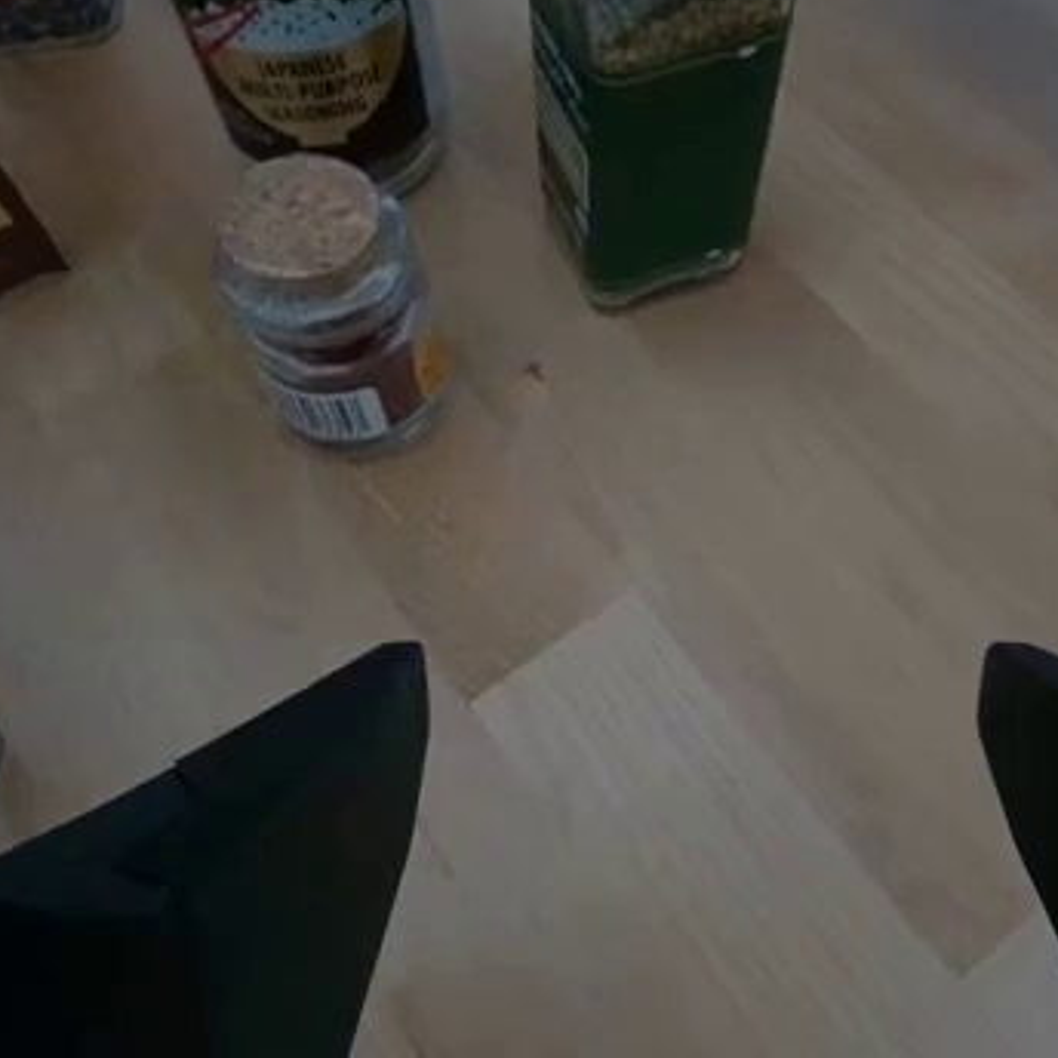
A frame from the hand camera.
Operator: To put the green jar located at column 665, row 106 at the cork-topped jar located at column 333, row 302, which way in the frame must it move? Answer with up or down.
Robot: down
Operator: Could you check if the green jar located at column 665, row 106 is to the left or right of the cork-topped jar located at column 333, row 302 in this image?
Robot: right
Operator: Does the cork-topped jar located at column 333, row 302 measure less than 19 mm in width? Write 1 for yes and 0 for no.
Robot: 0
